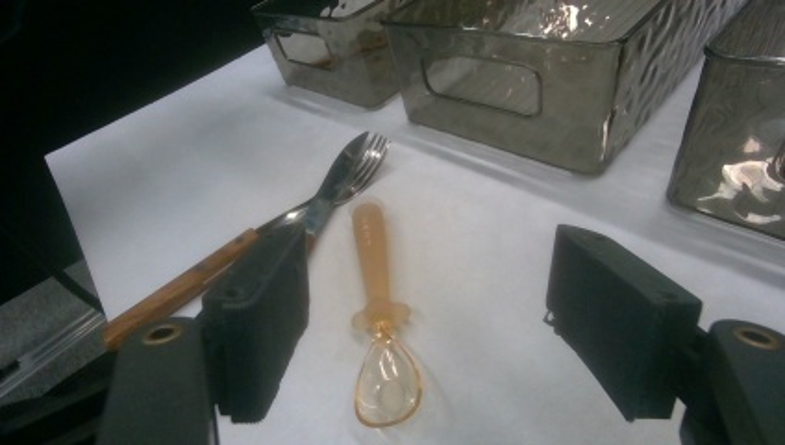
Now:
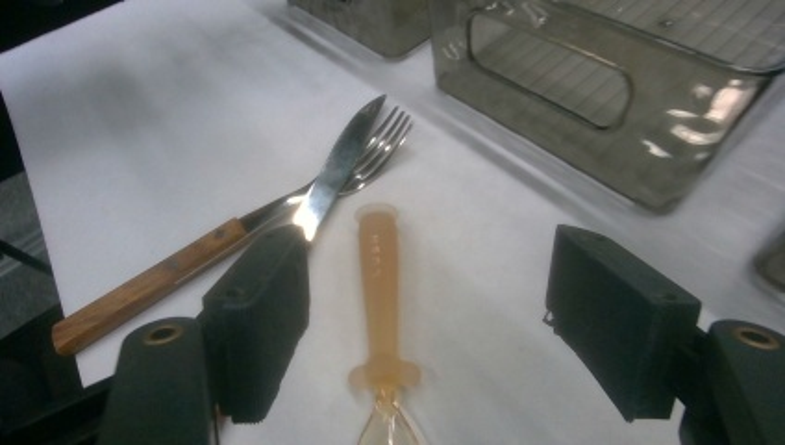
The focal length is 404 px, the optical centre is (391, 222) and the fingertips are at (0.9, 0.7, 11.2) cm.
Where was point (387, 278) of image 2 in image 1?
[377, 246]
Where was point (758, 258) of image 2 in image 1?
[671, 193]
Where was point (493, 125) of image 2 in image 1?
[456, 139]
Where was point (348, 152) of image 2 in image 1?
[341, 172]
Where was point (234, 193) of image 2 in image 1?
[249, 216]
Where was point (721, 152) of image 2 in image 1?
[619, 117]
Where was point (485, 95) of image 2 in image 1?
[447, 118]
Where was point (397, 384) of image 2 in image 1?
[392, 323]
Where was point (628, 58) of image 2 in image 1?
[534, 59]
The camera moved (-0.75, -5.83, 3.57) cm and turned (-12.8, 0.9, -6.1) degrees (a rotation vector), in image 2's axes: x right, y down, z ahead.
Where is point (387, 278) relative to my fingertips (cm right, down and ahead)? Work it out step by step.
Match in image 1: (377, 246)
Lens distortion: small
With the camera's turn undone = (377, 246) rotated by (12.8, -0.9, 6.1) degrees = (373, 153)
Parallax in y = 153 − 278 = -125 px
Pixels from centre = 153 − 222 = -69 px
Depth = (focal length × move down − pixels from centre × move ahead) / parallax = (404 × (-5.83) − (-69) × 3.57) / (-125) = (-2355.32 − (-246.33)) / (-125) = -2108.99 / (-125) = 16.9 cm
Right of the camera = (x − centre x) × depth / focal length = (387 − 391) × 16.9 / 404 = -0.2 cm
Down from the camera = (y − centre y) × depth / focal length = (278 − 222) × 16.9 / 404 = 2.3 cm
Offset = (right, down, depth) − fingertips = (-0.2, 2.3, 16.9) − (0.9, 0.7, 11.2) = (-1.1, 1.6, 5.7) cm
Between the fingers? no
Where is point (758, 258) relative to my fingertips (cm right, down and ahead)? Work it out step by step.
Match in image 1: (671, 193)
Lens distortion: small
With the camera's turn undone = (671, 193) rotated by (12.8, -0.9, 6.1) degrees = (677, 131)
Parallax in y = 131 − 258 = -127 px
Pixels from centre = 131 − 222 = -91 px
Depth = (focal length × move down − pixels from centre × move ahead) / parallax = (404 × (-5.83) − (-91) × 3.57) / (-127) = (-2355.32 − (-324.87)) / (-127) = -2030.45 / (-127) = 16.0 cm
Right of the camera ≈ 14.7 cm
Down from the camera ≈ 1.5 cm
Offset = (right, down, depth) − fingertips = (14.7, 1.5, 16.0) − (0.9, 0.7, 11.2) = (13.8, 0.8, 4.8) cm
Between the fingers? no
